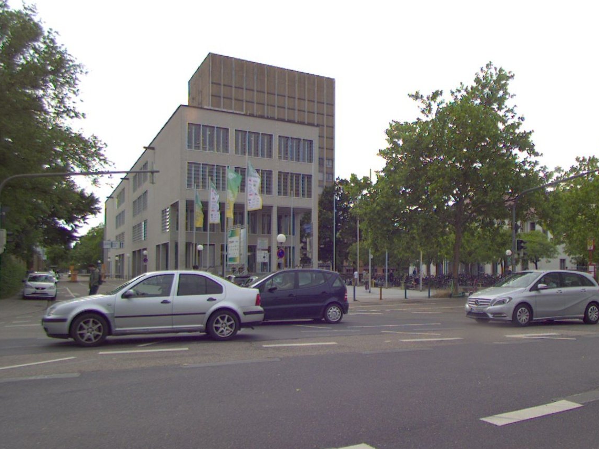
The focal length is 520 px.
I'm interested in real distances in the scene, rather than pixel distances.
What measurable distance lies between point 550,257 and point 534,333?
203 ft

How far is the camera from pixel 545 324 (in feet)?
42.4

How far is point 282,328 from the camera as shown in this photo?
12332mm

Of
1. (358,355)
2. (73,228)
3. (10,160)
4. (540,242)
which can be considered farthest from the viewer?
(73,228)

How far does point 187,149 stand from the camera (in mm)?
59128

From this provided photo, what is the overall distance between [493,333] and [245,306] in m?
5.47

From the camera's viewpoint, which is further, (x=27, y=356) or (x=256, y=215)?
(x=256, y=215)

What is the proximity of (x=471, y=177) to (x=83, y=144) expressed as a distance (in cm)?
2119

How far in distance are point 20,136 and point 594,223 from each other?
112ft

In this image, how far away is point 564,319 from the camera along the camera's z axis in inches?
564

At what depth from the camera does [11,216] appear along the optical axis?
3614cm

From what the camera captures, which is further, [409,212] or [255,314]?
[409,212]

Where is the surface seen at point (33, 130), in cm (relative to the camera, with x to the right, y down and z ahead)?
(-1247, -422, 2580)

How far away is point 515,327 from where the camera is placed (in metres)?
12.3

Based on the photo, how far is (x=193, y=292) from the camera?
1071 cm

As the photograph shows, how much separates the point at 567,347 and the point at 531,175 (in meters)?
19.3

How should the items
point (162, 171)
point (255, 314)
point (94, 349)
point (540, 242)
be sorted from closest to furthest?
point (94, 349), point (255, 314), point (540, 242), point (162, 171)

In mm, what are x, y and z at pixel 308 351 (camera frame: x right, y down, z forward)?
(156, 2079, 8703)

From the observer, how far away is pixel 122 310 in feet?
33.4

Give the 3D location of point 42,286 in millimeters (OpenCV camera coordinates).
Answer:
(-14453, 3447, 30368)

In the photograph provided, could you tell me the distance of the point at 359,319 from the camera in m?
14.8

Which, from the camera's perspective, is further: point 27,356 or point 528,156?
point 528,156

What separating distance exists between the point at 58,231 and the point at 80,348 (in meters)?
79.5
